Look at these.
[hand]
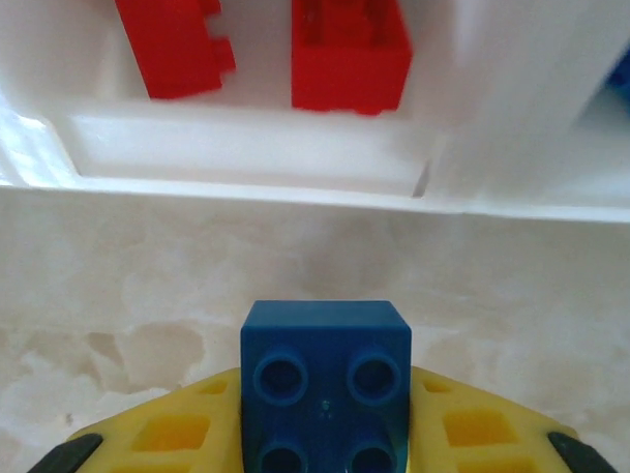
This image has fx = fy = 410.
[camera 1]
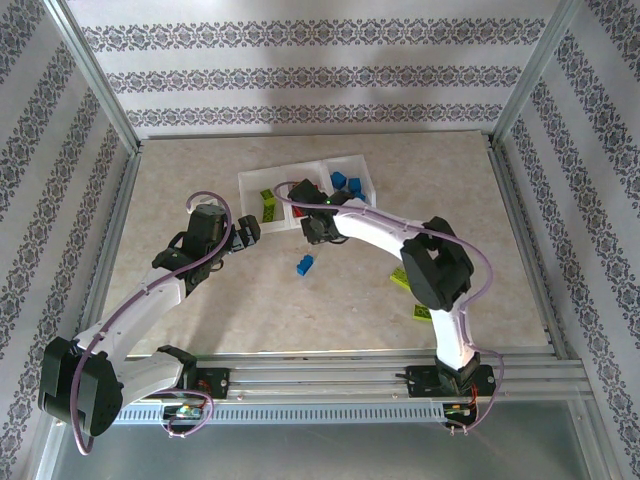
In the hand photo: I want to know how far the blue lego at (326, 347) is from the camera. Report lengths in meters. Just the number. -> 0.076
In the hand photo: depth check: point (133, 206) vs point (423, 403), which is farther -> point (133, 206)
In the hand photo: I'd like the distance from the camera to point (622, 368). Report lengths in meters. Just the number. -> 0.153
